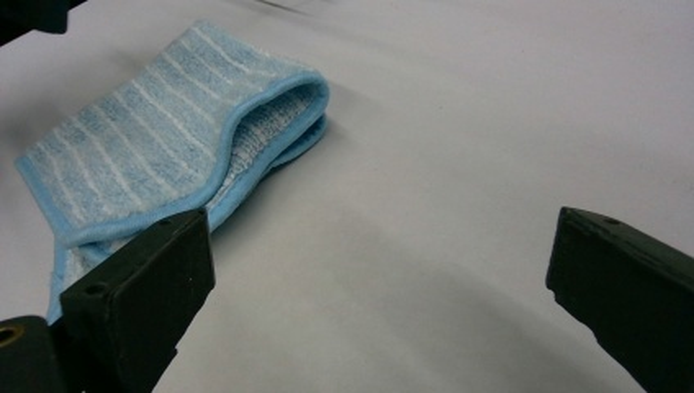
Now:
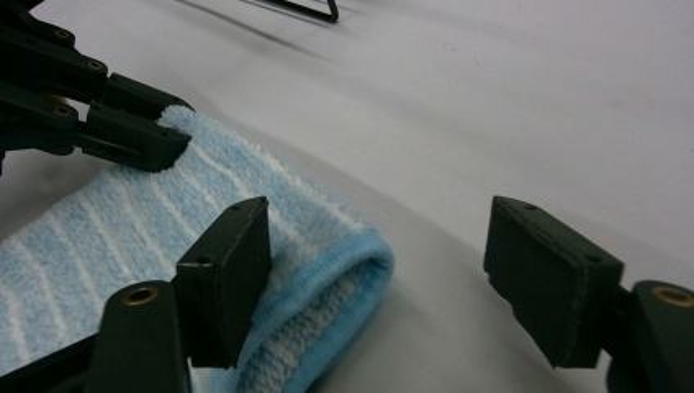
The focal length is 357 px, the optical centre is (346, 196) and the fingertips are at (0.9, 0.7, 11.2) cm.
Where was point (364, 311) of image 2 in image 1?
[309, 121]
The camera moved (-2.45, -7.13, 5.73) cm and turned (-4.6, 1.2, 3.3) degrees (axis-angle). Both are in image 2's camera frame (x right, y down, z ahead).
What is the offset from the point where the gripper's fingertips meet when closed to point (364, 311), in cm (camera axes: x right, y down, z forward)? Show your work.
In image 1: (309, 121)
Lens distortion: small
With the camera's turn undone = (309, 121) rotated by (4.6, -1.2, -3.3) degrees = (295, 93)
Disparity in y = 93 - 311 = -218 px
Pixels from centre = 93 - 196 = -103 px
Depth = (focal length · move down - pixels from centre · move ahead) / disparity = (357 · (-7.13) - (-103) · 5.73) / (-218) = (-2545.41 - (-590.19)) / (-218) = -1955.22 / (-218) = 9.0 cm
Right of the camera = (x - centre x) · depth / focal length = (364 - 346) · 9.0 / 357 = 0.5 cm
Down from the camera = (y - centre y) · depth / focal length = (311 - 196) · 9.0 / 357 = 2.9 cm
From the fingertips = (right, down, depth) - fingertips = (0.5, 2.9, 9.0) - (0.9, 0.7, 11.2) = (-0.4, 2.2, -2.2) cm
Would the fingertips close on that exact spot? maybe
